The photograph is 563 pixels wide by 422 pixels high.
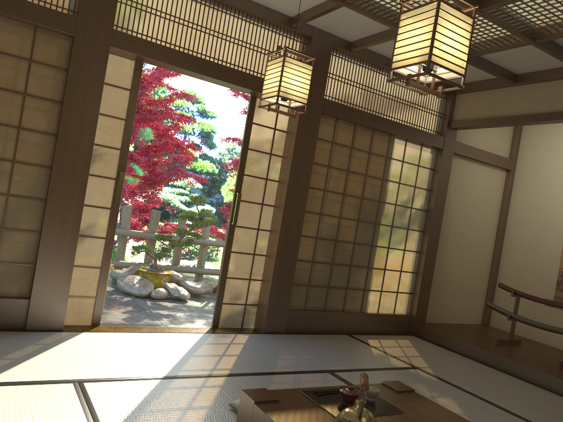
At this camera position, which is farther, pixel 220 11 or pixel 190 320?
pixel 190 320

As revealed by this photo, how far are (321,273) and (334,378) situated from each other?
1531mm

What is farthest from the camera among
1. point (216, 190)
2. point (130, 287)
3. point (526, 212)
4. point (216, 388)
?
point (216, 190)

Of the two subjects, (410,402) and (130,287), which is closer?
(410,402)

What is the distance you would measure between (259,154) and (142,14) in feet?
5.23

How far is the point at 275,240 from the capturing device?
4.72 metres

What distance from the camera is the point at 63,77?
3691 millimetres

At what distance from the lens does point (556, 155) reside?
606cm

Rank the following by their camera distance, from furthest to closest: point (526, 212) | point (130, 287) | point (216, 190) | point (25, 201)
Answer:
point (216, 190)
point (526, 212)
point (130, 287)
point (25, 201)

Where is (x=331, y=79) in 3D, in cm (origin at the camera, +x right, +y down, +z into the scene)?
(51, -133, 496)

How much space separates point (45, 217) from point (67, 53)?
1.26 meters

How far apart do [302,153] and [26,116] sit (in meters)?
2.38

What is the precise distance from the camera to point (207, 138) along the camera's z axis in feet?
35.6

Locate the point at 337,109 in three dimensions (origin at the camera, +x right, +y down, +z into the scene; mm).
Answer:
(563, -1023, 4918)

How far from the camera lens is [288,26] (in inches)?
179

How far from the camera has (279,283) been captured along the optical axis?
15.5 ft

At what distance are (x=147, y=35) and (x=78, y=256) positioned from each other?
6.18 feet

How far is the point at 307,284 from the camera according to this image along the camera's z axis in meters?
5.02

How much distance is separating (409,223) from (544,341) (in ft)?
7.22

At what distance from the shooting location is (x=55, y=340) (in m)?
3.51

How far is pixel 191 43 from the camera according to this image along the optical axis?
13.7 feet

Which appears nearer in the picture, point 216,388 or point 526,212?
point 216,388

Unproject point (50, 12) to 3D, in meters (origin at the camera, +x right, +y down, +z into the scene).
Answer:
(-1.67, -1.43, 3.53)
